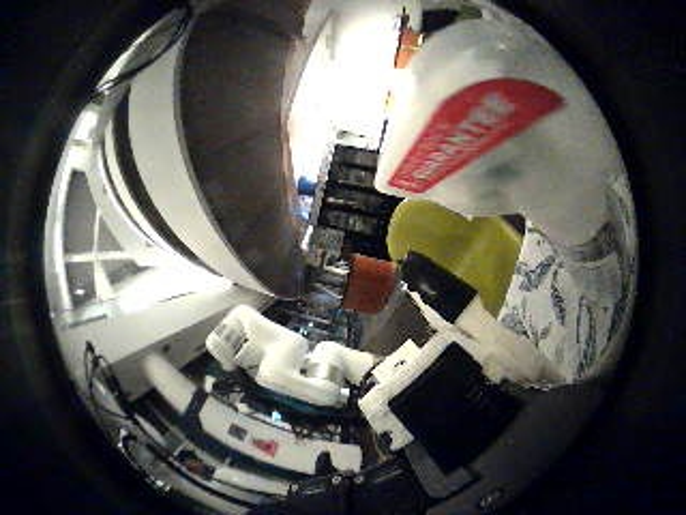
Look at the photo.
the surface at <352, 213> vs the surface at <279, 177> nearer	the surface at <279, 177>
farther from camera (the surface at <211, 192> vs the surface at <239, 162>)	the surface at <239, 162>
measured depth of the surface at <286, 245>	3.53 m
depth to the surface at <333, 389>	0.30 m
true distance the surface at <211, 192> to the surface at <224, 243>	0.66 m
